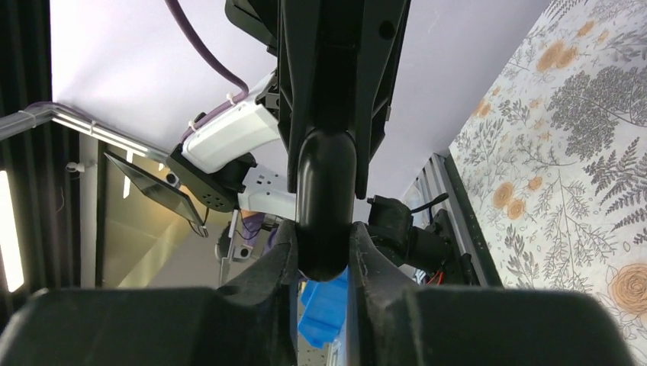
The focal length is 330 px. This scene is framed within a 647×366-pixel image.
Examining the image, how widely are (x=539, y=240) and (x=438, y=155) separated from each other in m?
0.413

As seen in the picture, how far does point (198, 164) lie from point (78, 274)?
3849 mm

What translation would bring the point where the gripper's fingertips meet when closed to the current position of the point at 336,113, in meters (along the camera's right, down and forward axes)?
(0.005, -0.053, 0.006)

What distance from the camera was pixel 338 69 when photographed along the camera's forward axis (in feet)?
0.544

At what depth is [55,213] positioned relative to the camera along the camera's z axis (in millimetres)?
2700

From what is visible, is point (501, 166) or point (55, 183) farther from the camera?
point (55, 183)

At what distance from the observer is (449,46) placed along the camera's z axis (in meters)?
0.644

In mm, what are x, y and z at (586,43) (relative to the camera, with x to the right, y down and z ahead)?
(330, -182, 415)

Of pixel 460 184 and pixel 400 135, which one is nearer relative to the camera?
pixel 460 184

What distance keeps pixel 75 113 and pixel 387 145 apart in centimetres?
78.9

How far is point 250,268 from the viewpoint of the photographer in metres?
0.090

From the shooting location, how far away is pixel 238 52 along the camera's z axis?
0.703m

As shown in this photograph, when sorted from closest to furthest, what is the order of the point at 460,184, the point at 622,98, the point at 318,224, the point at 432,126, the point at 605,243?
the point at 318,224
the point at 605,243
the point at 622,98
the point at 460,184
the point at 432,126

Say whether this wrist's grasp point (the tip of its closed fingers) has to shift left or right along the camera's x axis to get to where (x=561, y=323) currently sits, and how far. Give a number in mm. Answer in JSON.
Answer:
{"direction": "right", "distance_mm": 23}

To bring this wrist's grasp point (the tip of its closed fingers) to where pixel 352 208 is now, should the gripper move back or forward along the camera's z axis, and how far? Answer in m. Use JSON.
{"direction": "back", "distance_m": 0.019}

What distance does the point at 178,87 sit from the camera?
76.7cm

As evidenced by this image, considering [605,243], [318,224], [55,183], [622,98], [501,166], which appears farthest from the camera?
[55,183]

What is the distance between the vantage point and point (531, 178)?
1.355ft

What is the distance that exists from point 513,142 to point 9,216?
119.86 inches

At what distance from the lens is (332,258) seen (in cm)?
12.9

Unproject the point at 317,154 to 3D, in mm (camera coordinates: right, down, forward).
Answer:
(-3, -12, 124)

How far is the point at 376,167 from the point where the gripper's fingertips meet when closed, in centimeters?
68.0

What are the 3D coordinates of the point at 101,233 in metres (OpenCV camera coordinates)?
(-2.265, 0.471, 3.280)

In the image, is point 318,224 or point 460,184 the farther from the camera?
point 460,184

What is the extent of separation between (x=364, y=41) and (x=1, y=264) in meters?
3.137

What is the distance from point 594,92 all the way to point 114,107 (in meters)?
0.953

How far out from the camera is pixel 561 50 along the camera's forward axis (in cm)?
45.8
